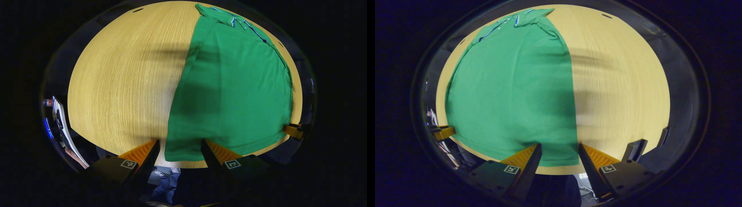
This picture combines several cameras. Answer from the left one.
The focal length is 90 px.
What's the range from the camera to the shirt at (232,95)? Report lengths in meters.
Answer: That's 0.133 meters.
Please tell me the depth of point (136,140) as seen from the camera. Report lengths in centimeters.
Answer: Roughly 13.2 centimeters.
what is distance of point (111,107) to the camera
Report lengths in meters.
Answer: 0.131 meters, roughly.
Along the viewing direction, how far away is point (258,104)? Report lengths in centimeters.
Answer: The camera is 13.5 centimeters from point (258,104).
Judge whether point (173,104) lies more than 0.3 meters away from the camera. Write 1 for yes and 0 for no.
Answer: 0
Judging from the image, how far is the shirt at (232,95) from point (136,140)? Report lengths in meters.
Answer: The distance is about 0.183 meters.
